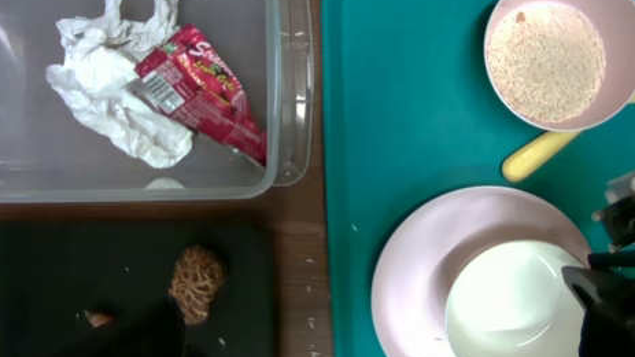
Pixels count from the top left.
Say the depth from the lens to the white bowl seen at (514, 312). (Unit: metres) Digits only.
0.378
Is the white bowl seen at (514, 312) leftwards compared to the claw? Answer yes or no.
no
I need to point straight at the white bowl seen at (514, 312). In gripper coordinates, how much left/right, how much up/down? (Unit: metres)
right by 0.111, down by 0.209
